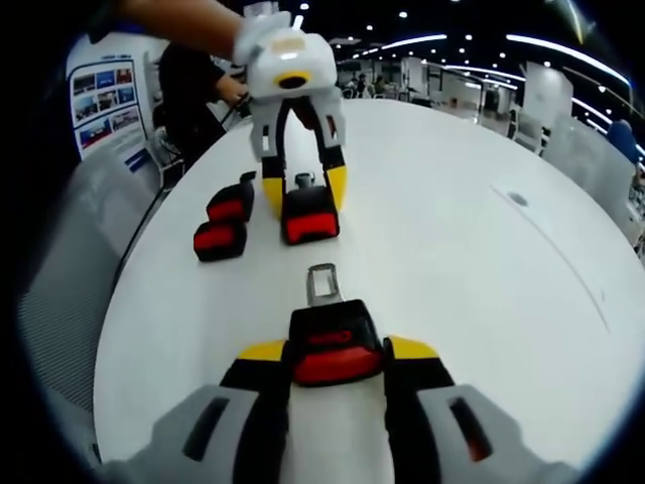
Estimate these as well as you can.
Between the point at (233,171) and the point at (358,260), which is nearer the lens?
the point at (358,260)
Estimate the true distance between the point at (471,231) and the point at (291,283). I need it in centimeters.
about 18.8 centimeters
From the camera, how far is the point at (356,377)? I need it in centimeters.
about 9.8 centimeters
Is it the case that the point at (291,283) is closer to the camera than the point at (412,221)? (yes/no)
yes
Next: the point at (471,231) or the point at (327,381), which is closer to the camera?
the point at (327,381)
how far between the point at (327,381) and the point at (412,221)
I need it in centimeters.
about 17.3 centimeters
